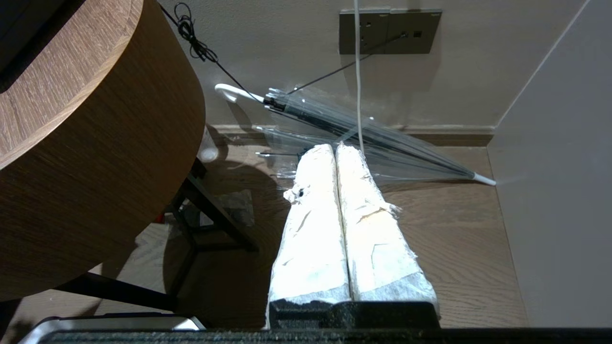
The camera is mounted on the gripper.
Operator: Going by depth from the camera, is the spot at (94, 126) the nearer one relative to the spot at (431, 181)? Write 1 for yes and 0 for no.
Robot: 1
Operator: Could you estimate how far the spot at (218, 107) is from the camera?
Robot: 77.4 centimetres
Operator: What depth does the camera see the spot at (459, 151) at?
Robot: 81.8 centimetres
Operator: distance from camera to the spot at (593, 309)?
Robot: 46.5 centimetres
Operator: Could you check if the spot at (206, 277) is closer to the camera than 200 centimetres? Write 1 for yes and 0 for no.
Robot: 1
Operator: What is the true 3D distance from the spot at (459, 151) to the spot at (94, 126)?
Robot: 81.1 centimetres
Operator: I'd like the distance from the camera to the spot at (26, 313).
Robot: 71.4 centimetres
